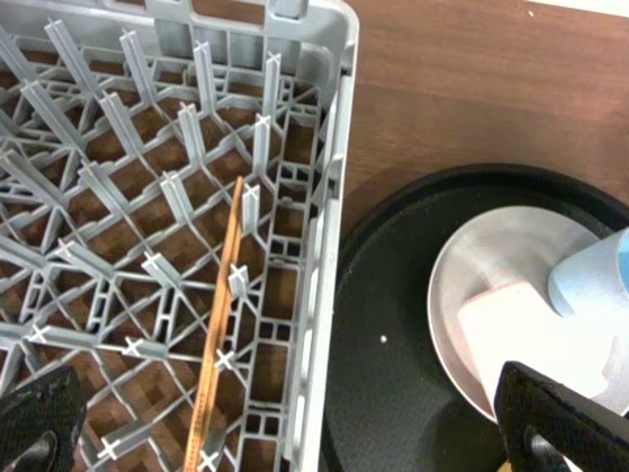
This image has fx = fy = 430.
<question>What distance is the spot at pixel x=275, y=231 from the camera at?</question>
<answer>356 millimeters.</answer>
<question>Give an estimate of the distance between the spot at pixel x=569, y=85 and the spot at pixel x=540, y=161.</question>
<answer>106 millimeters.</answer>
<question>Find the distance between the spot at pixel x=417, y=32 and the spot at pixel x=275, y=231.</question>
<answer>276 millimeters.</answer>
<question>If I'm looking through this camera, how far away is the spot at pixel x=506, y=196?</question>
<answer>404 millimeters.</answer>
<question>what is distance of the spot at pixel x=569, y=85 to the camera</question>
<answer>465 millimeters.</answer>
<question>What's the camera's distance to the spot at pixel x=74, y=215?</question>
<answer>338 millimeters.</answer>
<question>Give the range difference of the spot at pixel x=540, y=161 relative to the spot at pixel x=205, y=306.</question>
<answer>102 millimeters.</answer>
<question>From this vantage point, how far off is the spot at pixel x=417, y=32?</question>
<answer>459 millimeters.</answer>
